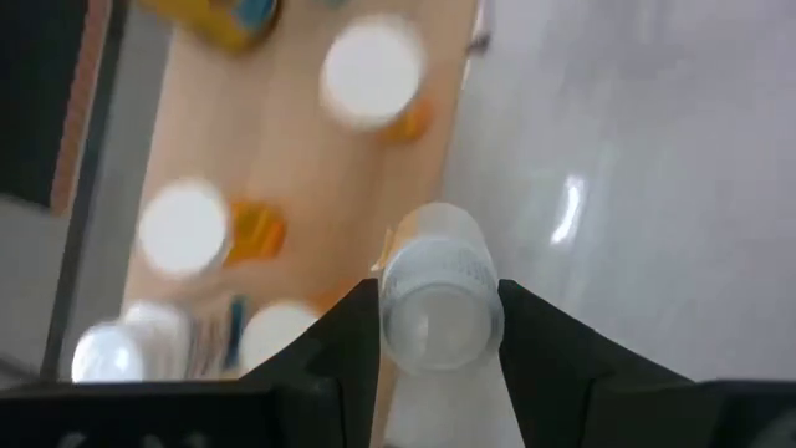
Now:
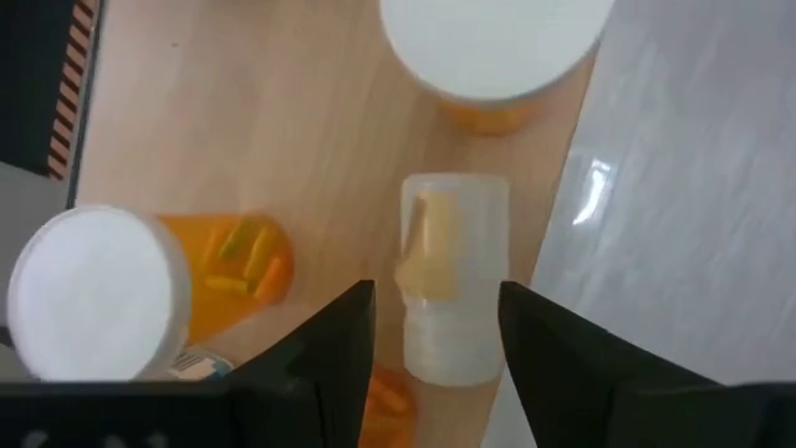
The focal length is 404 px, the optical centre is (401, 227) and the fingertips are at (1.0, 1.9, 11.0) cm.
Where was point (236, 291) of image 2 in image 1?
[248, 248]
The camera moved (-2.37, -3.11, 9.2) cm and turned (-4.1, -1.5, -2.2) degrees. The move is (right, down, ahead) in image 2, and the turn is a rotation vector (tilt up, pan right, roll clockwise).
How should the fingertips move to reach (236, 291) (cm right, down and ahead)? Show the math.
Same point in image 1: (248, 248)
Lens distortion: small
Without the rotation = (248, 248) rotated by (4.1, 1.5, 2.2) degrees = (260, 213)
Shift in y = 213 - 291 = -78 px
Pixels from centre = 213 - 227 = -14 px
Depth = (focal length * move down - pixels from centre * move ahead) / shift = (404 * (-3.11) - (-14) * 9.2) / (-78) = (-1256.44 - (-128.8)) / (-78) = -1127.64 / (-78) = 14.5 cm
Right of the camera = (x - centre x) * depth / focal length = (236 - 401) * 14.5 / 404 = -5.9 cm
Down from the camera = (y - centre y) * depth / focal length = (291 - 227) * 14.5 / 404 = 2.3 cm
Offset = (right, down, depth) - fingertips = (-5.9, 2.3, 14.5) - (1.0, 1.9, 11.0) = (-6.9, 0.4, 3.5) cm
Between the fingers? no
